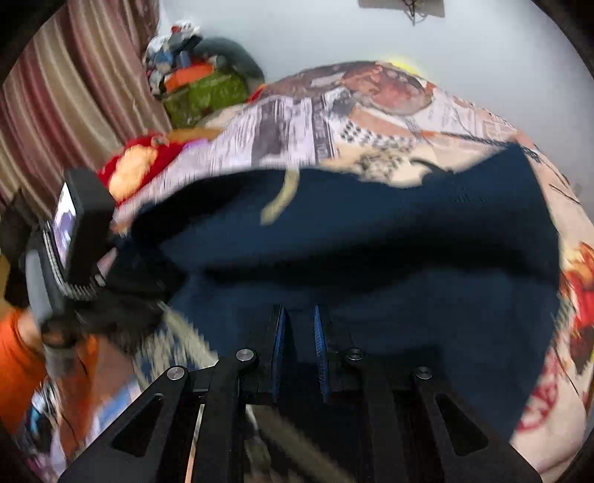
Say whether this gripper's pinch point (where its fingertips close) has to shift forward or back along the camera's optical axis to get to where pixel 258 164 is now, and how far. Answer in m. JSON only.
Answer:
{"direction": "forward", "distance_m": 0.212}

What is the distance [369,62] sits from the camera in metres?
0.378

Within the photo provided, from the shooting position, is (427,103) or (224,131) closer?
(427,103)

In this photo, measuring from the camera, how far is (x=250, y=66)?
1.089 metres

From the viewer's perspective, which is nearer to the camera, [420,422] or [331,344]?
[420,422]

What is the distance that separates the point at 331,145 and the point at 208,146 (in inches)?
9.77

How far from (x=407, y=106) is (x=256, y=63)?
1.316 m

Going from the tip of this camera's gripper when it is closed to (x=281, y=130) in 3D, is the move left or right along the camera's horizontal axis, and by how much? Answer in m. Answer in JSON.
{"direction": "left", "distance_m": 0.032}

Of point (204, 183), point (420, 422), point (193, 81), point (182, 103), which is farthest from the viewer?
point (182, 103)

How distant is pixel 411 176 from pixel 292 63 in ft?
4.481

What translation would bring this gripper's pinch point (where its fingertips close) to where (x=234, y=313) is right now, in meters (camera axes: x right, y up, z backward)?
(-0.041, -0.002, -0.004)

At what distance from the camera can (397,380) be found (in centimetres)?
6.3

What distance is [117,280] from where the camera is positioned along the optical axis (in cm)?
13.6

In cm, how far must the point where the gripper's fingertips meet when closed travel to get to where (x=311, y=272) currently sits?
2.5

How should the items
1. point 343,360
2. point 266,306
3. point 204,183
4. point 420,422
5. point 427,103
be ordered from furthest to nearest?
point 427,103 → point 204,183 → point 266,306 → point 343,360 → point 420,422

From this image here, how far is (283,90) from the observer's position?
40.9 centimetres

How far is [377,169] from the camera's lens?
20.8 centimetres

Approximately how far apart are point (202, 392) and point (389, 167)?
9.01 inches

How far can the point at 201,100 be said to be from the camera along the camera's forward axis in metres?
1.058

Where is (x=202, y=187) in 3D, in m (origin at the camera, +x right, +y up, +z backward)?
(-0.077, 0.050, -0.165)

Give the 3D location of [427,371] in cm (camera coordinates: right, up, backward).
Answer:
(4.4, -4.2, -6.2)

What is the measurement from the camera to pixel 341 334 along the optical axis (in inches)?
3.51

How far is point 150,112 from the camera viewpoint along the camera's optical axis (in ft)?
3.746

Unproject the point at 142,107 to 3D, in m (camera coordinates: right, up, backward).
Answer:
(-1.121, 1.018, -1.085)

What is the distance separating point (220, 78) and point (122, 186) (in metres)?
1.178

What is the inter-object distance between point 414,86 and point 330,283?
1.507 feet

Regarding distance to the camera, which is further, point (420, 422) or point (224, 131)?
point (224, 131)
